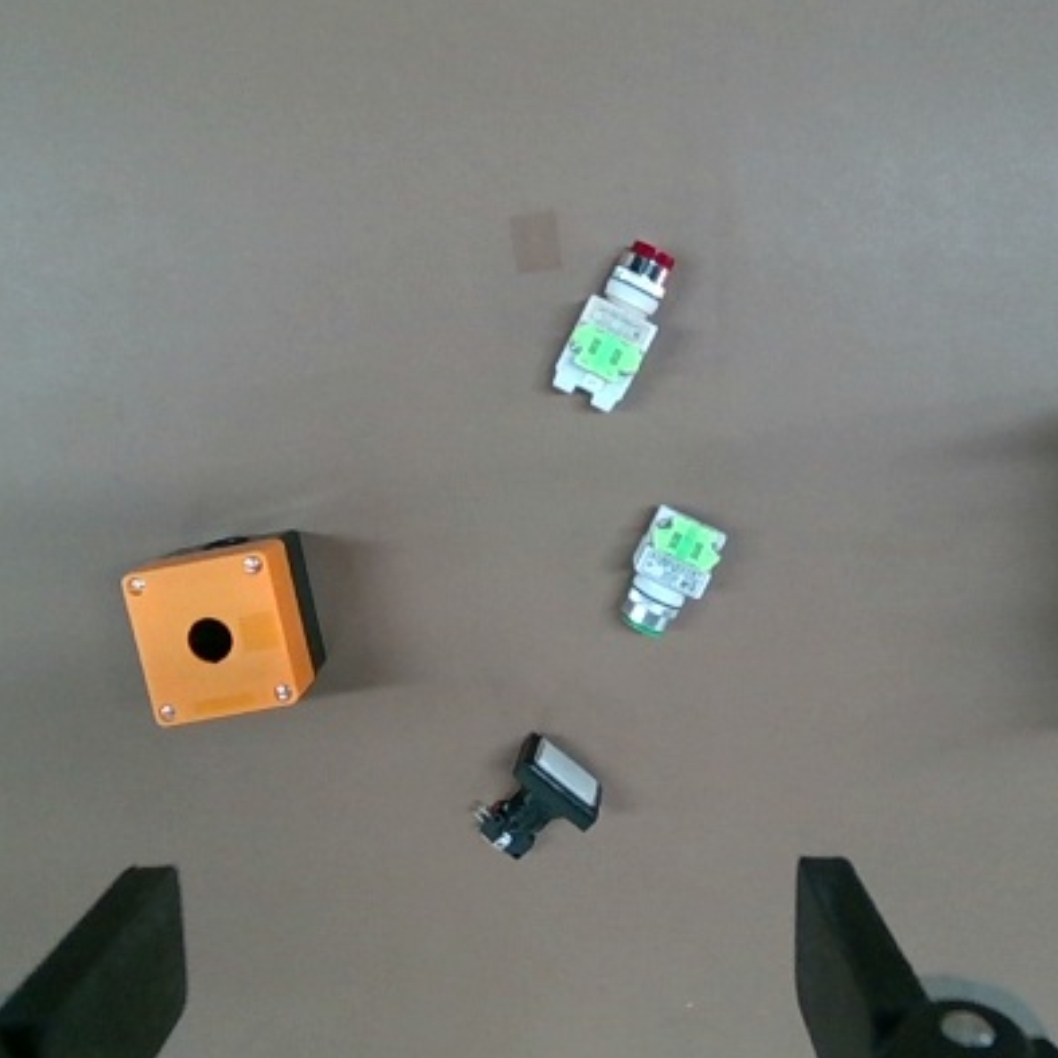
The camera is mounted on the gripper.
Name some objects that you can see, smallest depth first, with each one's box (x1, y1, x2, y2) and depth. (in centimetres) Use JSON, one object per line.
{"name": "orange box", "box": [121, 532, 325, 728], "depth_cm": 50.8}
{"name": "white green electrical switch", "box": [553, 242, 674, 411], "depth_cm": 51.3}
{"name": "white green electrical switch", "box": [623, 505, 728, 636], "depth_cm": 52.8}

